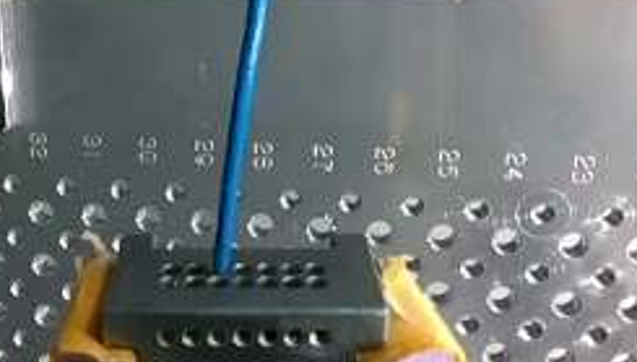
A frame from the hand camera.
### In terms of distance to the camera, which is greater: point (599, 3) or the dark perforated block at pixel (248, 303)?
point (599, 3)

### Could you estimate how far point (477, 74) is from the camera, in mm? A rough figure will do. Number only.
249

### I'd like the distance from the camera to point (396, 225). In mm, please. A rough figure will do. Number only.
263

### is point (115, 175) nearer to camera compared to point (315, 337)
No.

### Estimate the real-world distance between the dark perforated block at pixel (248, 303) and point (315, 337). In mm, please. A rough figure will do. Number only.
11

